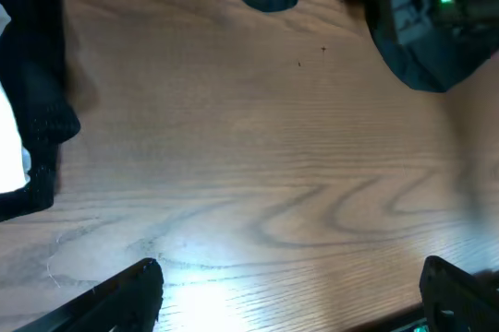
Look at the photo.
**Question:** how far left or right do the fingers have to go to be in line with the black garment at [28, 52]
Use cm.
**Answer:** 16.7 cm to the left to line up with the black garment at [28, 52].

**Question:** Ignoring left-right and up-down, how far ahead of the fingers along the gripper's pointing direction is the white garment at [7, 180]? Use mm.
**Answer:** 88 mm.

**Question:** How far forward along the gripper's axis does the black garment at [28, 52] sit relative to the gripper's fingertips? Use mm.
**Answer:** 134 mm ahead.

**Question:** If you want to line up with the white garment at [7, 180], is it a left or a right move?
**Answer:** I'd say left.

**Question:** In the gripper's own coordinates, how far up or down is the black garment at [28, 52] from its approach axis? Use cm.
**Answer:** For the arm to point straight at the black garment at [28, 52], its up/down shift in the gripper frame is 5.4 cm up.

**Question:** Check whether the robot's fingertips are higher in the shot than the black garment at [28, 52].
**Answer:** No.

